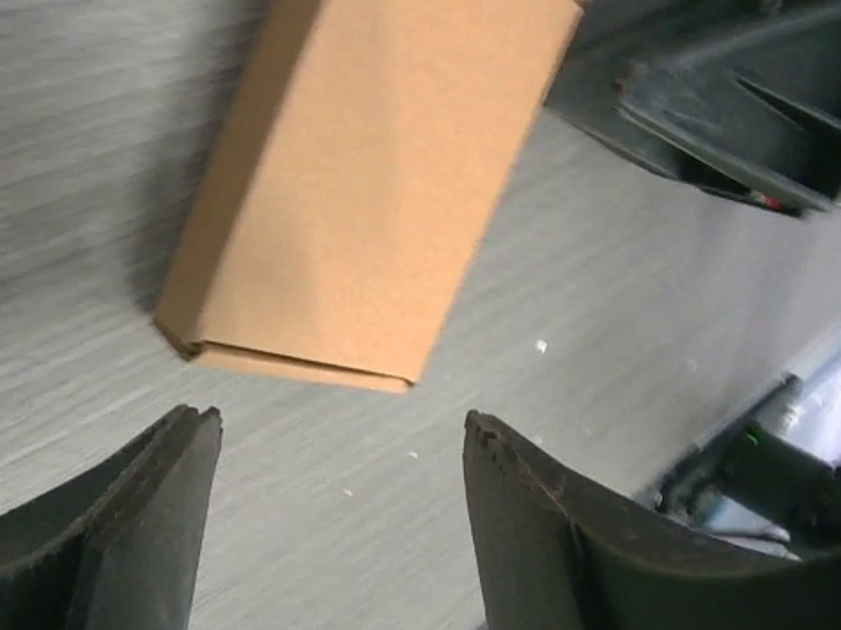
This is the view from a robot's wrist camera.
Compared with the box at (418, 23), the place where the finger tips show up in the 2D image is lower.
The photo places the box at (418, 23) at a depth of 0.171 meters.
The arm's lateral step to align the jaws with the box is 0.020 meters right.
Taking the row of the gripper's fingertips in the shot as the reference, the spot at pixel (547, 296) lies above it.
